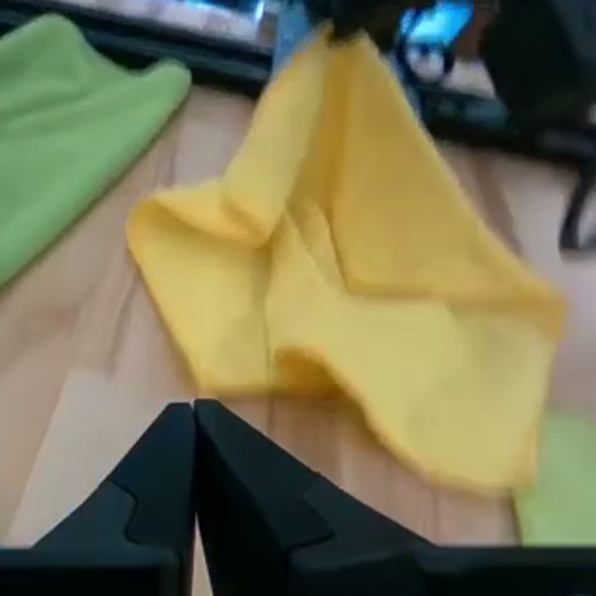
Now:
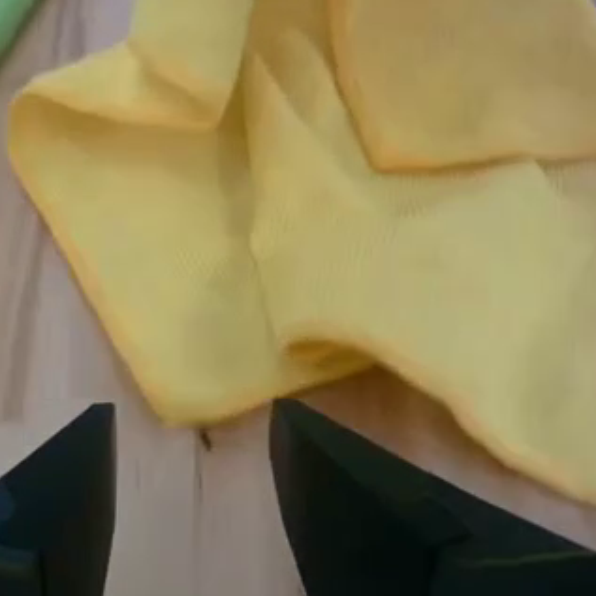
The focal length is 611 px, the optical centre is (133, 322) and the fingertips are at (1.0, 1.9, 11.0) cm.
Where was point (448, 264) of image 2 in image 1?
[377, 339]
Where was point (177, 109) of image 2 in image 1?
[240, 229]
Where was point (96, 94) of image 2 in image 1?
[192, 210]
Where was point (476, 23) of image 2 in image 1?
[419, 217]
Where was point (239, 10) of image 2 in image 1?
[287, 184]
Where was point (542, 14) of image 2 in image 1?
[454, 224]
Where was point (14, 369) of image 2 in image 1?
[112, 348]
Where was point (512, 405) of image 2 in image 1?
[398, 417]
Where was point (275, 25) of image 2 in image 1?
[299, 196]
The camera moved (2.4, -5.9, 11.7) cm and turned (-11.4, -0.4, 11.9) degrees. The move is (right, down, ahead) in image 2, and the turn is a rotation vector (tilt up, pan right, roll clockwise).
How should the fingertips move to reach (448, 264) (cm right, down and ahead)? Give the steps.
In image 1: (377, 339)
Lens distortion: small
With the camera's turn undone = (377, 339) rotated by (11.4, 0.4, -11.9) degrees = (373, 164)
Parallax in y = 164 − 264 = -100 px
Pixels from centre = 164 − 322 = -158 px
Depth = (focal length × move down − pixels from centre × move ahead) / parallax = (611 × (-5.9) − (-158) × 11.7) / (-100) = (-3604.9 − (-1848.6)) / (-100) = -1756.3 / (-100) = 17.6 cm
Right of the camera = (x − centre x) × depth / focal length = (448 − 133) × 17.6 / 611 = 9.1 cm
Down from the camera = (y − centre y) × depth / focal length = (264 − 322) × 17.6 / 611 = -1.7 cm
Offset = (right, down, depth) − fingertips = (9.1, -1.7, 17.6) − (1.0, 1.9, 11.0) = (8.1, -3.6, 6.6) cm
If I closed now, would that point be between the fingertips? no
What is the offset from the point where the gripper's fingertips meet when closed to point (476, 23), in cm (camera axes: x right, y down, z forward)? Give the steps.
In image 1: (419, 217)
Lens distortion: small
With the camera's turn undone = (419, 217) rotated by (11.4, 0.4, -11.9) degrees = (401, 23)
Parallax in x = 401 − 476 = -75 px
Pixels from centre = 401 − 133 = 268 px
Depth = (focal length × move right − pixels from centre × move ahead) / parallax = (611 × 2.4 − 268 × 11.7) / (-75) = (1466.4 − 3135.6) / (-75) = -1669.2 / (-75) = 22.3 cm
Right of the camera ≈ 12.7 cm
Down from the camera ≈ -11.1 cm
Offset = (right, down, depth) − fingertips = (12.7, -11.1, 22.3) − (1.0, 1.9, 11.0) = (11.7, -13.0, 11.3) cm
If I closed now, would that point be between the fingertips? no
